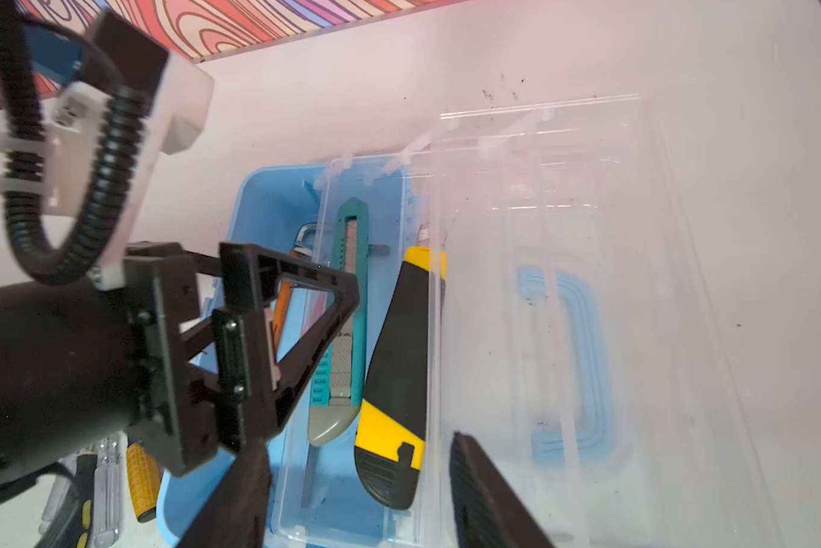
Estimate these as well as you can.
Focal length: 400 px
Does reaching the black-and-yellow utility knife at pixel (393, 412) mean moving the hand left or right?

It's right for the black-and-yellow utility knife at pixel (393, 412).

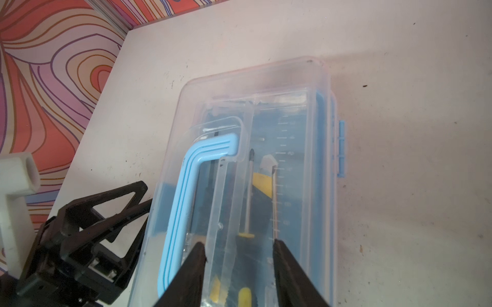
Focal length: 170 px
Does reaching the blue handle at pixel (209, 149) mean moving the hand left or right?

It's left for the blue handle at pixel (209, 149).

